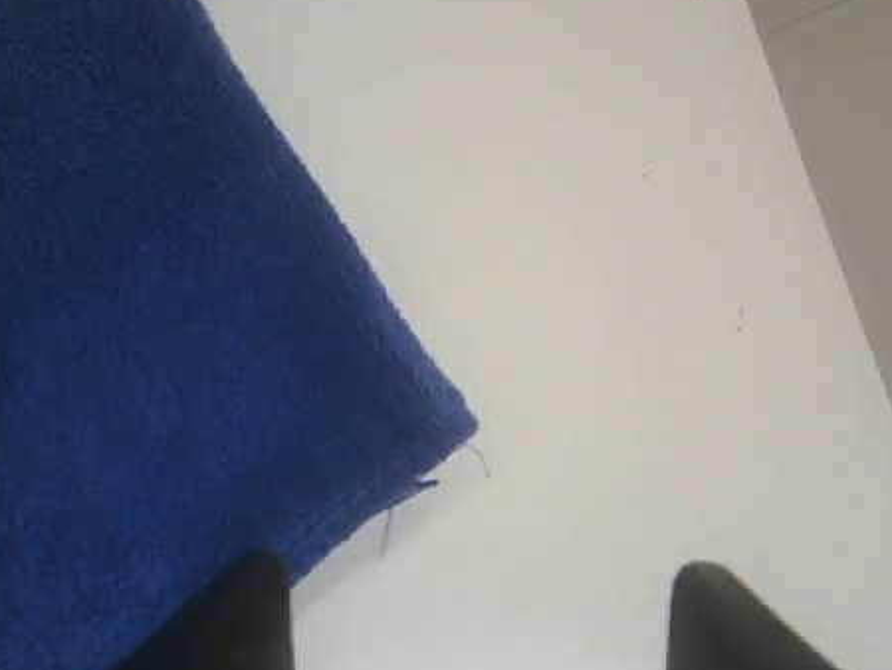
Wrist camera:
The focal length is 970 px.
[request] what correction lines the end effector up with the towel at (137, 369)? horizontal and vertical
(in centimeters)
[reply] left 5.7 cm, up 1.5 cm
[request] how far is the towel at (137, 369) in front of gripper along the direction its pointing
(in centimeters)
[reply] 5.5 cm
